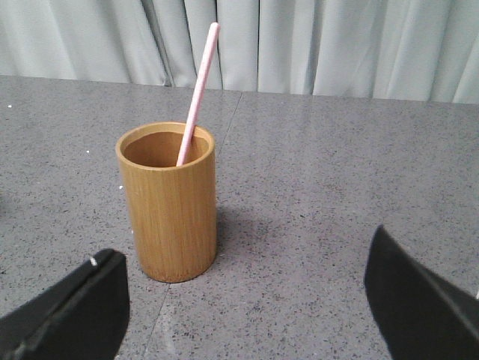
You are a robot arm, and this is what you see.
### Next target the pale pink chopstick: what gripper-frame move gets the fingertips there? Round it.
Left 1 inch, up 3 inches, forward 9 inches.

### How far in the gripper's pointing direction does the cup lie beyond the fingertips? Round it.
About 7 inches.

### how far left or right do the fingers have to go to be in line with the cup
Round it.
Left 2 inches.

